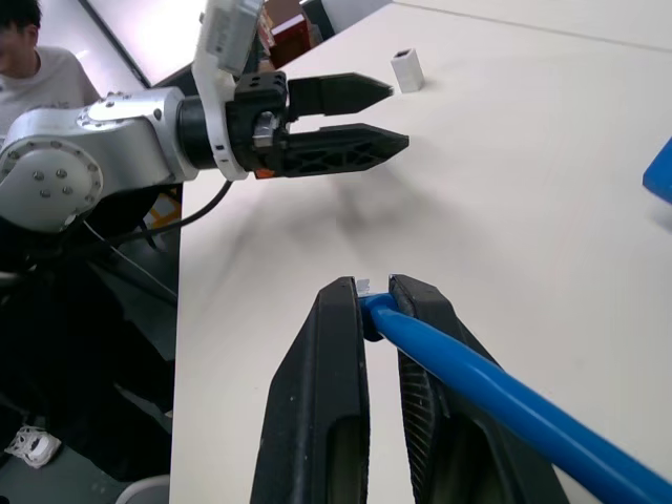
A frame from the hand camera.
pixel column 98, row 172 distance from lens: 25.2 cm
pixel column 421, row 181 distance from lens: 28.7 cm
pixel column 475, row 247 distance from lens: 22.6 cm
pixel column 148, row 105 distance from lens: 25.2 cm
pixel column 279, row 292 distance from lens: 27.0 cm
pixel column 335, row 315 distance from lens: 7.4 cm
